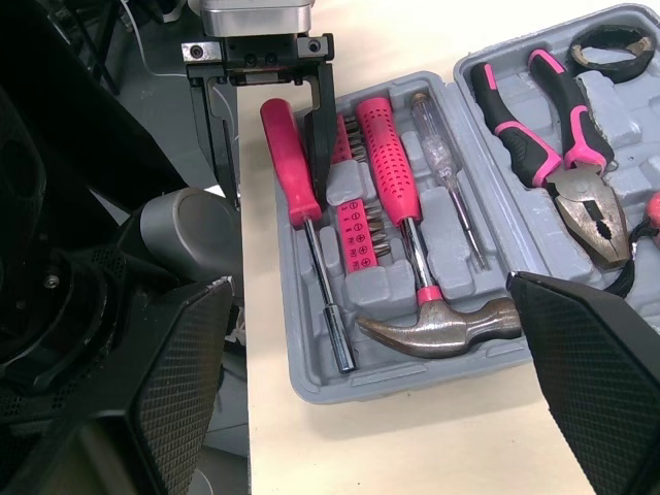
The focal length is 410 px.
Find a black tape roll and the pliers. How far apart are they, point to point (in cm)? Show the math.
Black tape roll: pixel (635, 40), depth ≈ 24.2 cm
Pliers: pixel (590, 208), depth ≈ 19.4 cm
Gap in the image plane ≈ 12.1 cm
Depth gap = 24.2 - 19.4 = 4.8 cm
Distance = √(gap in the image plane² + depth gap²) = √(12.1² + 4.8²) = 13.0 cm
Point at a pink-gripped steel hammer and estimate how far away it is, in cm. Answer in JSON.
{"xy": [443, 332], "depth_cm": 18.6}
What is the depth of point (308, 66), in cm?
21.8
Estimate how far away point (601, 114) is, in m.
0.222
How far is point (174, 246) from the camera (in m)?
0.367
